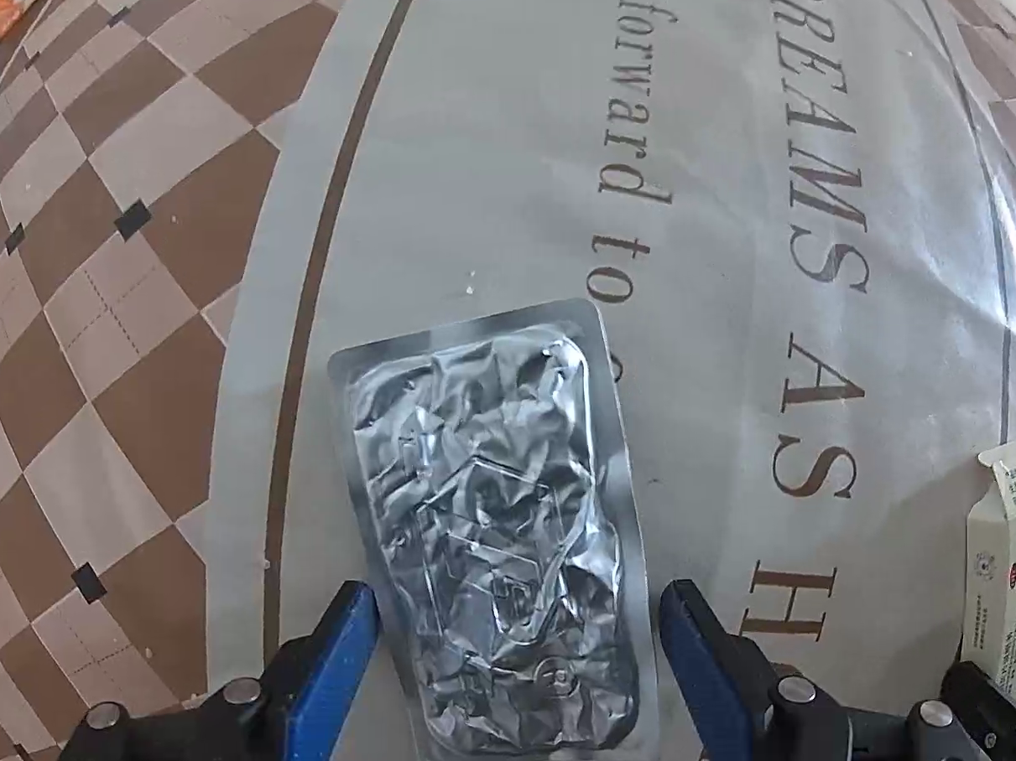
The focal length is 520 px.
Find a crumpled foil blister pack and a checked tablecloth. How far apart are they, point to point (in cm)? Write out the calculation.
Crumpled foil blister pack: at (497, 543), depth ~ 10.1 cm
Checked tablecloth: at (119, 235), depth ~ 10.5 cm
Difference in the image plane ~ 13.6 cm
Depth difference = 10.5 - 10.1 = 0.4 cm
Distance = sqrt(difference in the image plane**2 + depth difference**2) = sqrt(13.6**2 + 0.4**2) = 13.6 cm
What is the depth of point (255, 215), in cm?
10.5
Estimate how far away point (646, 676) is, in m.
0.103
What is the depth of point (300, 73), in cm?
10.2
